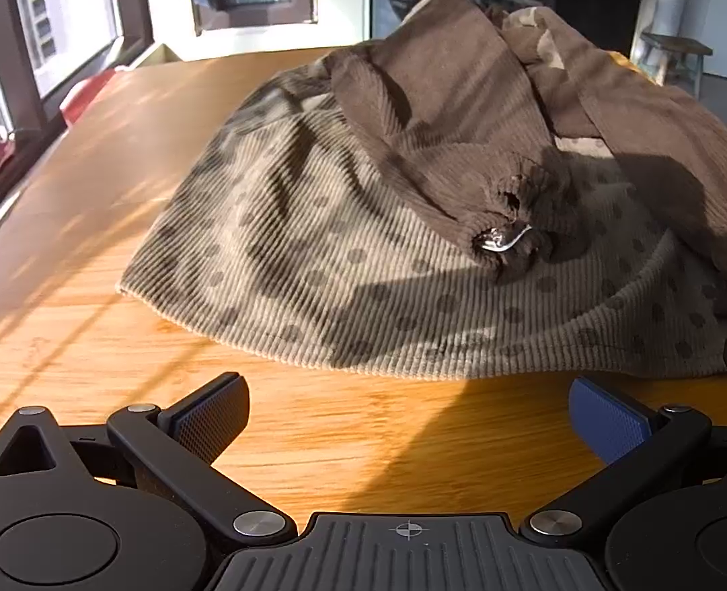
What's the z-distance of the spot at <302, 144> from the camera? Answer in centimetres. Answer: approximately 30.4 centimetres
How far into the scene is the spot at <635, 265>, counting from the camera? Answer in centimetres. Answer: approximately 23.9 centimetres
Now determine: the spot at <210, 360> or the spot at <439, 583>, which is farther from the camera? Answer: the spot at <210, 360>
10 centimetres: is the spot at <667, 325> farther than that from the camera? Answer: yes
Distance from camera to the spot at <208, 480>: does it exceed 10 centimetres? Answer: no
